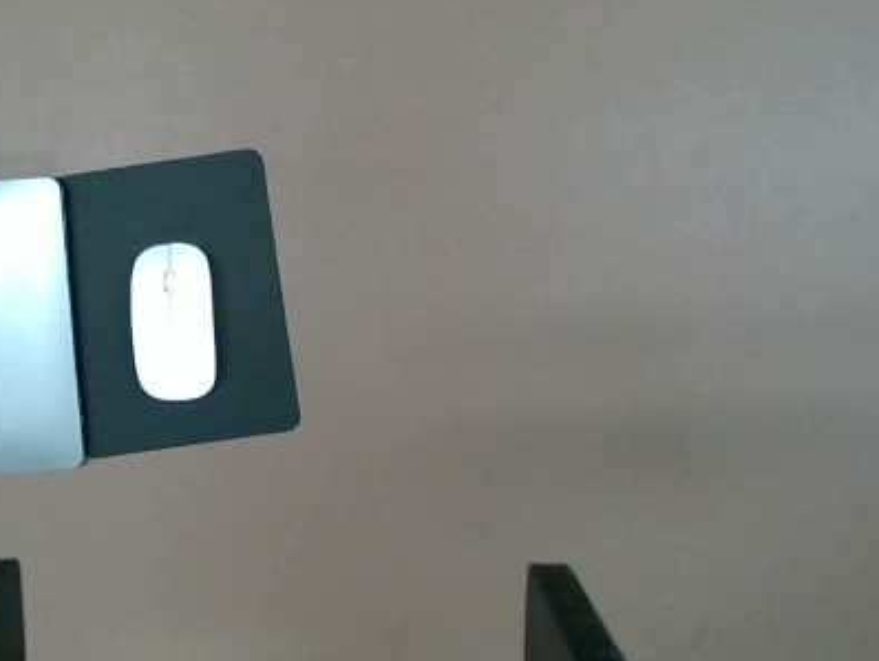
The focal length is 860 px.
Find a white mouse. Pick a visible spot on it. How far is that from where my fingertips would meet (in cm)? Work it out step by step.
Where the fingertips would meet: pixel (273, 607), depth ≈ 16.4 cm
White mouse: pixel (171, 286), depth ≈ 61.3 cm
Forward = object depth - fingertip depth = 61.3 - 16.4 = 44.9 cm
Right of the fingertips ≈ -10.1 cm
Down from the fingertips ≈ -6.0 cm
Straight-line distance = √(forward² + right² + down²) = √(44.9² + (-10.1)² + (-6.0)²) = 46.4 cm
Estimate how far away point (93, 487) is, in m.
0.632
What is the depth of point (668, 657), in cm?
64.3
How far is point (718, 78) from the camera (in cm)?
62.8
